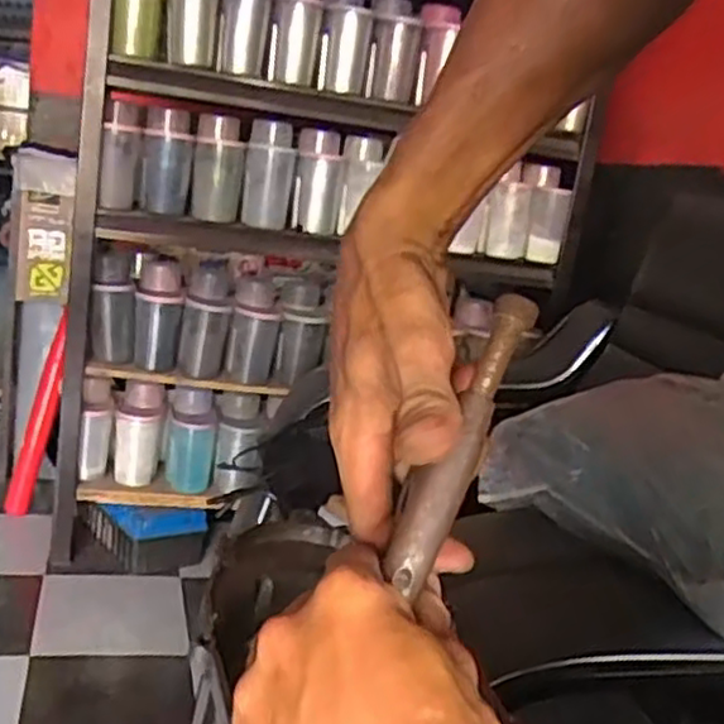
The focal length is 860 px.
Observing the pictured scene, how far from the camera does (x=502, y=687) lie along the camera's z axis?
664mm

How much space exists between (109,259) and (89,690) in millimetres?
883

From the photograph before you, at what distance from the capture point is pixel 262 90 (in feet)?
5.790

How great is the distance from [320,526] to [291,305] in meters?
1.354

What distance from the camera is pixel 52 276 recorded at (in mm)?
2127

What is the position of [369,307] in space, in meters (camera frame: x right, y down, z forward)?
(0.003, -0.024, 0.376)

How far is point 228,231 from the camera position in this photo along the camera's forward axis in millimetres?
1786

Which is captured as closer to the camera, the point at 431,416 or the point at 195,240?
the point at 431,416

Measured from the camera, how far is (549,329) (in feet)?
6.206

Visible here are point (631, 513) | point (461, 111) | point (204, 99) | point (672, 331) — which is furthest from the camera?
point (204, 99)

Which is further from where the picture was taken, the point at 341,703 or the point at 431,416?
the point at 431,416

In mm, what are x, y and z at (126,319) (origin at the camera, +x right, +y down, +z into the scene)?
(-481, -88, 1759)

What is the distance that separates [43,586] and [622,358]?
1209 mm

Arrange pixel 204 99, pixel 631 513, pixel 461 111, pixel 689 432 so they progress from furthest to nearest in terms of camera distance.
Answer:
pixel 204 99 → pixel 689 432 → pixel 631 513 → pixel 461 111

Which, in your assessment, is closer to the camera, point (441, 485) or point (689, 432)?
point (441, 485)

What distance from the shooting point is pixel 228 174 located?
5.747 feet

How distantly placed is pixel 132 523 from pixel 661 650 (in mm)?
1324

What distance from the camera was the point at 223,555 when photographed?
0.520 metres

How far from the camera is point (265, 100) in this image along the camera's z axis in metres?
1.767

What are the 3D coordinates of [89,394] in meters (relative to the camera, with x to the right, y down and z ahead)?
(-0.589, 0.071, 1.850)

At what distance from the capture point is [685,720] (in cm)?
98.9

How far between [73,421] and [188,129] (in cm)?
66.7

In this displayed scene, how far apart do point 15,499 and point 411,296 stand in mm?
1946
